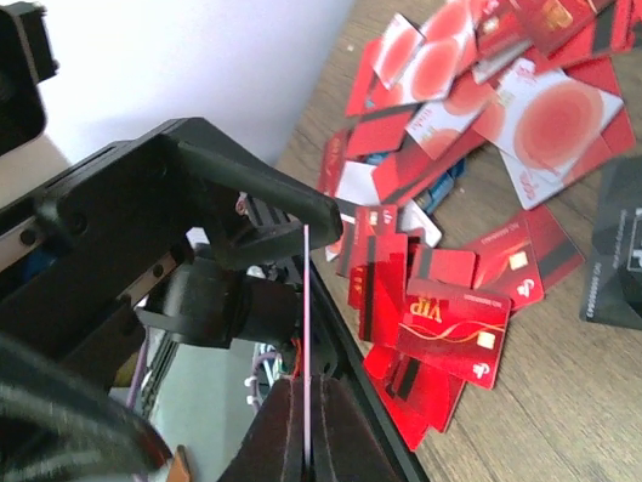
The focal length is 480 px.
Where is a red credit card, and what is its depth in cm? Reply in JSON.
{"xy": [453, 325], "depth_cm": 30.3}
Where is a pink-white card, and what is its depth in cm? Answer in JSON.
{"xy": [545, 119], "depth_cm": 28.3}
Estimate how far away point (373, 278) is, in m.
0.384
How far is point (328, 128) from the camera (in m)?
0.548
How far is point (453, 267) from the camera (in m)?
0.317
